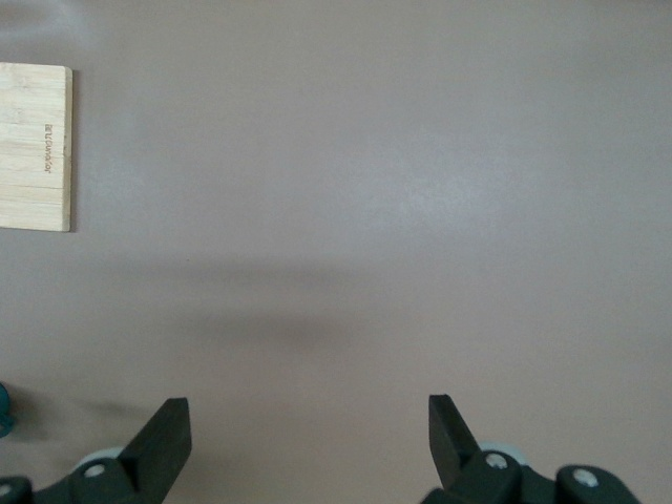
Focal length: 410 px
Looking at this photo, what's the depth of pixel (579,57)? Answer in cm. 54.7 centimetres or so.
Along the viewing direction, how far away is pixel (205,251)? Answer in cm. It's 59.8 centimetres away.
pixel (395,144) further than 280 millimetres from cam yes
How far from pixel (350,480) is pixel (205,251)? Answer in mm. Looks like 405 millimetres.
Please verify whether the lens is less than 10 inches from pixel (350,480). no
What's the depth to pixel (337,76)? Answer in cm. 56.9 centimetres from the camera.
